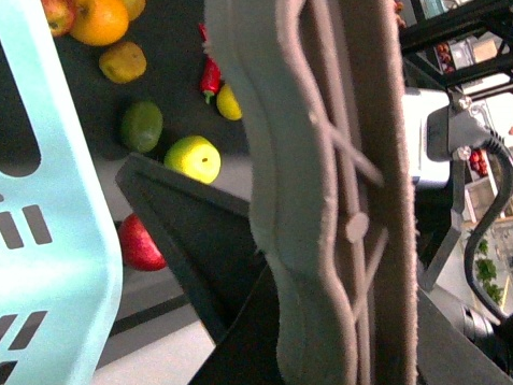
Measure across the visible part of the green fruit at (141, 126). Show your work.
Real size ≈ 5.3 cm
Edge pixels: (120, 126), (161, 126)
Size in the image = 161 − 120 = 41 px
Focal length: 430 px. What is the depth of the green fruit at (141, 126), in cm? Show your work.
Depth = focal length × real size / size in the image = 430 × 5.3 / 41 = 55.6 cm
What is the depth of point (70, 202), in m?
0.213
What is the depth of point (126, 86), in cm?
61.8
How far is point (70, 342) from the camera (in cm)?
19.7
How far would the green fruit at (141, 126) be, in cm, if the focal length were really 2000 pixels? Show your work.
Depth = focal length × real size / size in the image = 2000 × 5.3 / 41 = 258.5 cm
